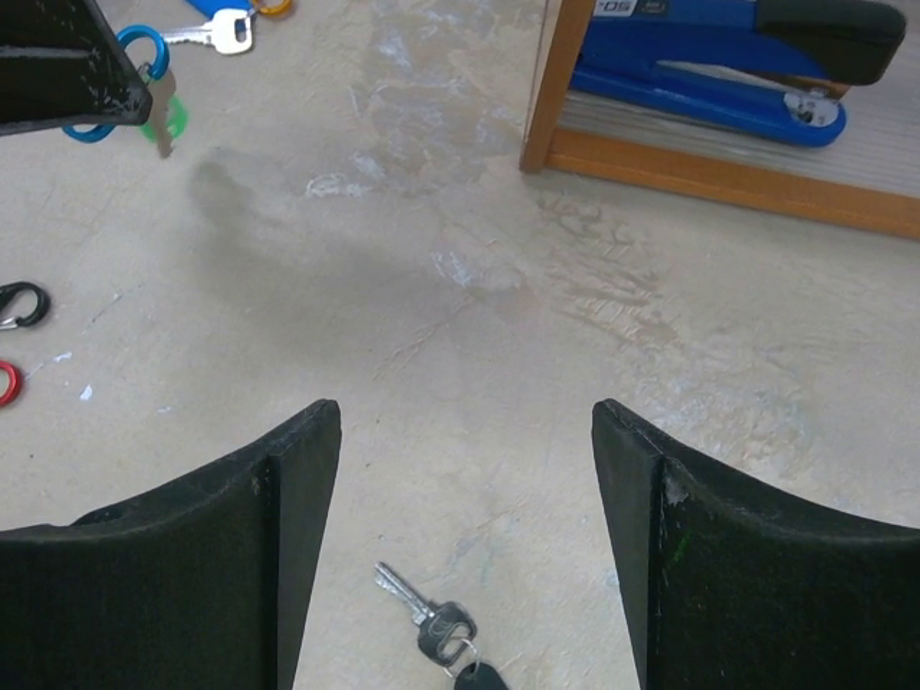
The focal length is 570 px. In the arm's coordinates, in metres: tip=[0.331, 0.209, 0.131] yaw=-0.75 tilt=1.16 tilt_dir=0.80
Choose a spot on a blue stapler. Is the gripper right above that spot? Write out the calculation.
Blue stapler: at (719, 58)
Going straight down, the gripper lands at: (458, 453)
Offset right in the image ≈ 0.122 m
Offset up in the image ≈ 0.178 m
Image right, in the arm's axes = (cos(yaw), sin(yaw)) = (cos(-0.75), sin(-0.75)) = (0.732, -0.682)
Image up, in the arm's axes = (-sin(yaw), cos(yaw)) = (0.682, 0.732)
Move = offset right * image right + offset up * image up = 0.122 * (0.732, -0.682) + 0.178 * (0.682, 0.732) = (0.211, 0.047) m
Target = tip + move = (0.331, 0.209) + (0.211, 0.047) = (0.542, 0.256) m
Distance to move = sqrt(0.211^2 + 0.047^2) = 0.216 m
Lined up (within 0.02 m)? 0.216 >= 0.02, so no
